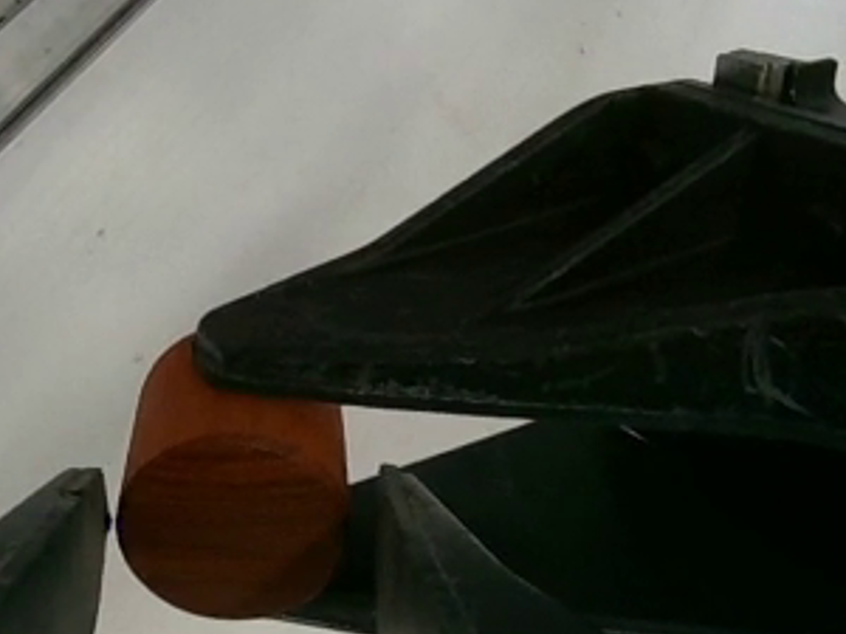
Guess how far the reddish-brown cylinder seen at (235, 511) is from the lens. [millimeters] I'd estimate 135 millimeters.
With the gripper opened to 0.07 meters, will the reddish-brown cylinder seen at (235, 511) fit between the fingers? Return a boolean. True
